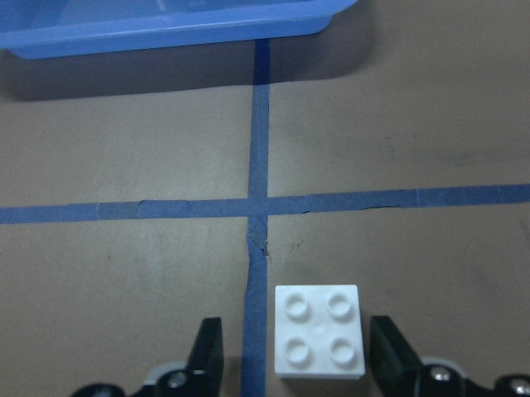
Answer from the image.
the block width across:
3.1cm
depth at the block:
14.4cm
